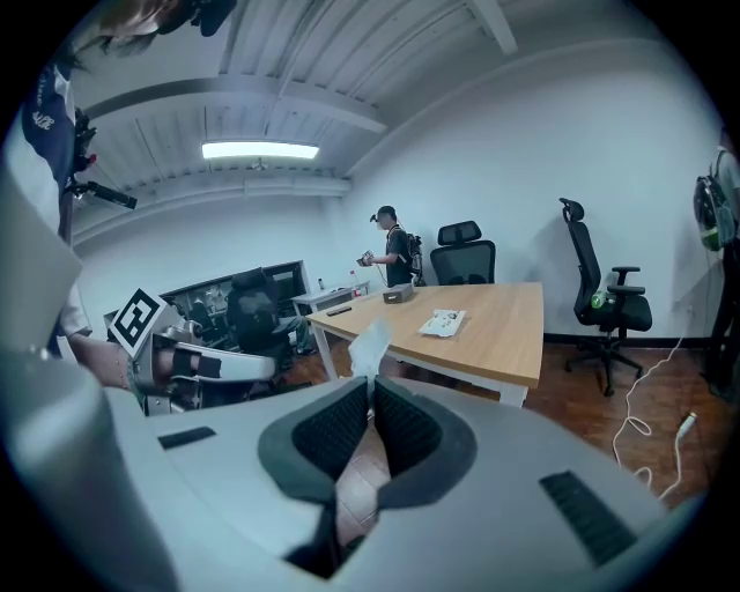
What's the distance from my viewpoint to the spot at pixel (230, 193)? The camera is 1.78 m from the spot at pixel (230, 193).
how far away is the spot at pixel (230, 193) from the spot at pixel (213, 263) It's about 1.08 m.
Where along the depth axis is the spot at pixel (213, 263), counting from the camera? Its depth is about 2.13 m.
Which is nearer to the camera, would you say: the spot at pixel (245, 290) or the spot at pixel (300, 235)? The spot at pixel (245, 290), I think.
the depth at the spot at pixel (466, 182)? 1.42 m, roughly.
